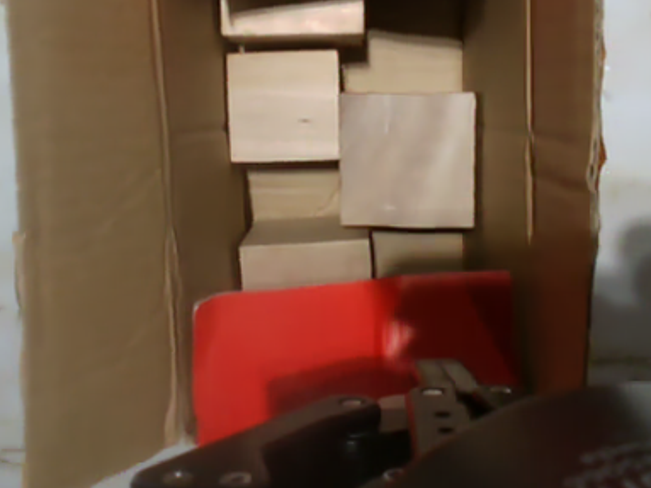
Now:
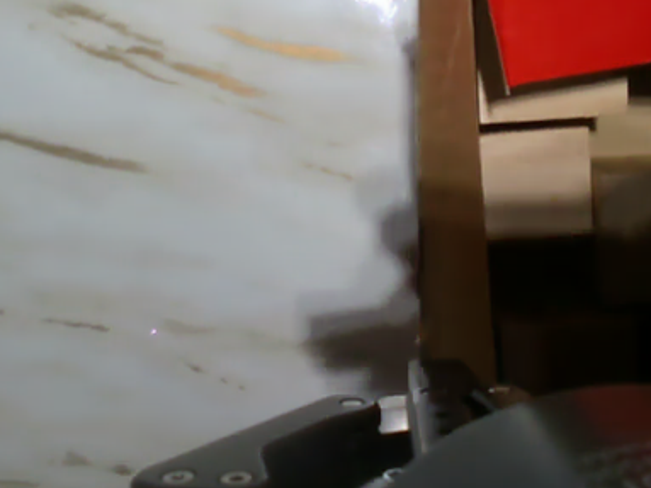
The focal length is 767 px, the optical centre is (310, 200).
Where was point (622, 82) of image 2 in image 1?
[359, 1]
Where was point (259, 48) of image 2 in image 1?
out of view
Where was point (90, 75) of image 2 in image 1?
out of view
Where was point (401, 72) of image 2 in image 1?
hidden
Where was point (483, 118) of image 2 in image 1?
[225, 29]
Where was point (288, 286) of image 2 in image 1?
hidden
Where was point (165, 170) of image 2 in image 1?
out of view
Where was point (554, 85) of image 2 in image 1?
[294, 1]
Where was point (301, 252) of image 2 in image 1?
hidden
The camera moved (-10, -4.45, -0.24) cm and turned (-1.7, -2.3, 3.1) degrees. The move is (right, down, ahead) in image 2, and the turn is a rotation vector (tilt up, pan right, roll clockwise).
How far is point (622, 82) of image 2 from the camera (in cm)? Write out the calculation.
Same point in image 1: (359, 1)
Lens distortion: small
Without the rotation = (359, 1) rotated by (1.7, 2.3, -3.1) degrees = (379, -27)
Disparity in x = 379 - 622 = -243 px
Pixels from centre = 379 - 310 = 69 px
Depth = (focal length × move right - pixels from centre × move ahead) / disparity = (767 × (-10) - 69 × (-0.24)) / (-243) = (-7670 - (-16.56)) / (-243) = -7653.44 / (-243) = 31.5 cm
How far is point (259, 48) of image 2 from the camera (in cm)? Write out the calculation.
Same point in image 1: out of view, so can't triangulate
Estimated depth ≈ 39.7 cm
